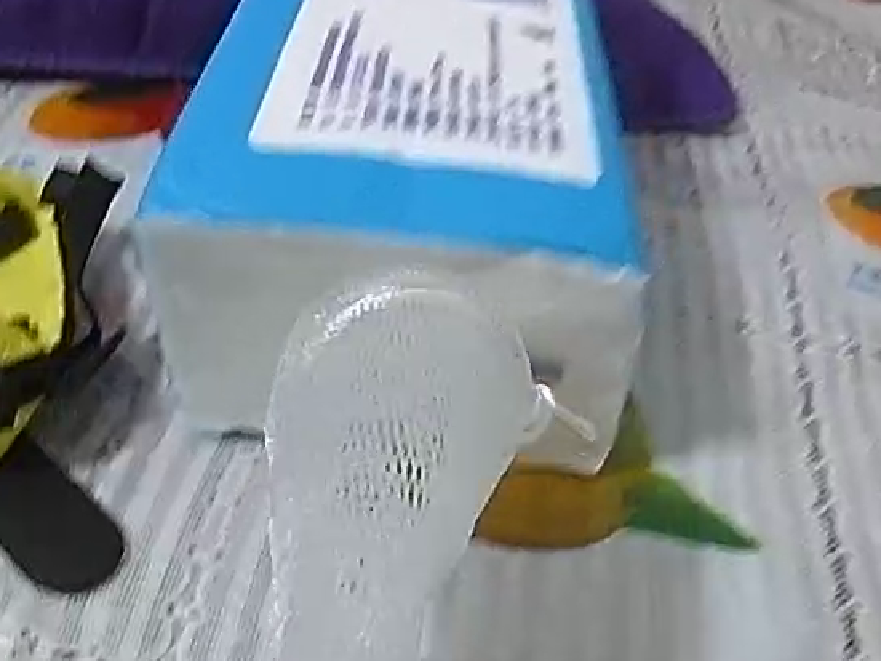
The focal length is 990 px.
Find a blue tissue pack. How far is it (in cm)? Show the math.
Pixel: (400, 103)
Opposite edges: (158, 157), (633, 209)
Apparent size = √((633 − 158)² + (209 − 157)²) = 478 px
True size ≈ 8.6 cm
Distance = focal length × true size ÷ apparent size = 990 × 8.6 ÷ 478 = 17.8 cm
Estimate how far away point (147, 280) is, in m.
0.172
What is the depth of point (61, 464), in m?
0.197
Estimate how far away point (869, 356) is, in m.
0.218
